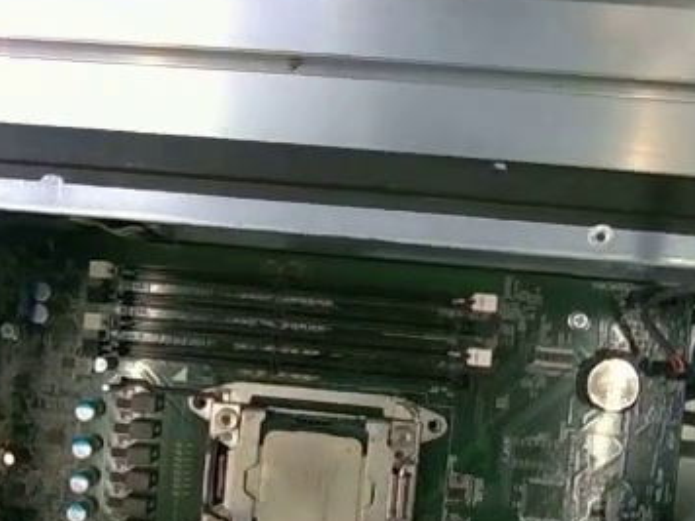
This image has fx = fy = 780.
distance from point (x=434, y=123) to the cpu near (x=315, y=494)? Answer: 166 millimeters
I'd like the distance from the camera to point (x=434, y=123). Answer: 347 millimeters
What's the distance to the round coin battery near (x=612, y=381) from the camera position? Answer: 308 millimeters
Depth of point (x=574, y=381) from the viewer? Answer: 313 millimeters
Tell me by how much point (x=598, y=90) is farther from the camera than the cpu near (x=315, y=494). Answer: 49 millimeters
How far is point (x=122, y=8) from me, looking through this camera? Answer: 350 millimeters
